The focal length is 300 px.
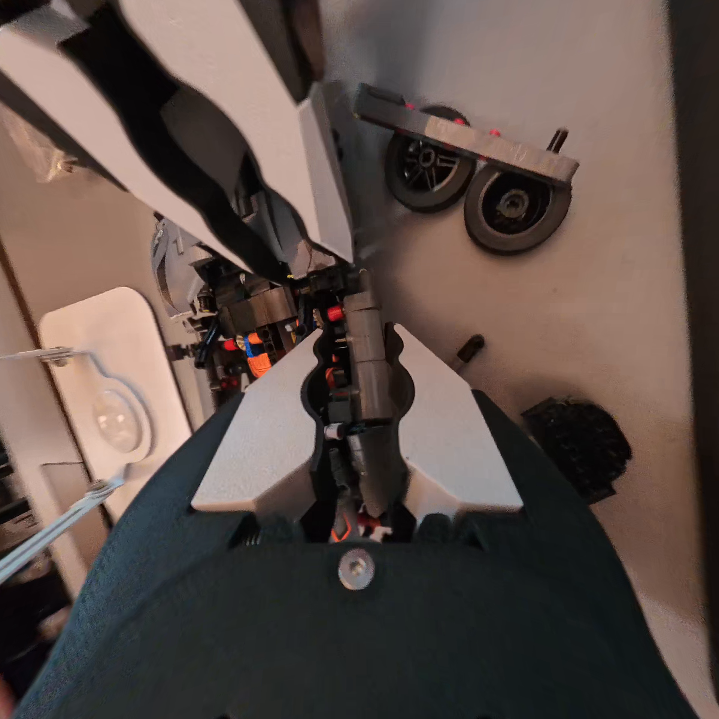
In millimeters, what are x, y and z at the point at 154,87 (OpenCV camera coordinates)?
(-63, -84, 93)

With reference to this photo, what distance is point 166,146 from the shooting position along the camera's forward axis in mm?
100

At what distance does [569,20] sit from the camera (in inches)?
4.90

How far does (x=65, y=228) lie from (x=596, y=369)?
40.4 centimetres

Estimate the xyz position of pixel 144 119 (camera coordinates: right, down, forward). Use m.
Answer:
(-0.065, -0.073, 0.091)

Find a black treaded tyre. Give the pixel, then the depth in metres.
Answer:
(576,447), 0.145 metres

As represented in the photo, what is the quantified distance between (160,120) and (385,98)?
94 mm

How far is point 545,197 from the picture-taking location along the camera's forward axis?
0.131m

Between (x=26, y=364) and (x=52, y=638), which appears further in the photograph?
(x=52, y=638)

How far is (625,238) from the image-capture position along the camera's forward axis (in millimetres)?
133

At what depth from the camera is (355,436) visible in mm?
125

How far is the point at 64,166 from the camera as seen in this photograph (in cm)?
22.7

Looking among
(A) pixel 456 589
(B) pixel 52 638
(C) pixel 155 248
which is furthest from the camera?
(B) pixel 52 638

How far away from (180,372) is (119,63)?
209 millimetres

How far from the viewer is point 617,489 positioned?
156 millimetres

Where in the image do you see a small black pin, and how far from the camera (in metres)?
(469, 348), 0.159 metres

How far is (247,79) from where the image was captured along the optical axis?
0.239 ft

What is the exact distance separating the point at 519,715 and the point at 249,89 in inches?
4.91
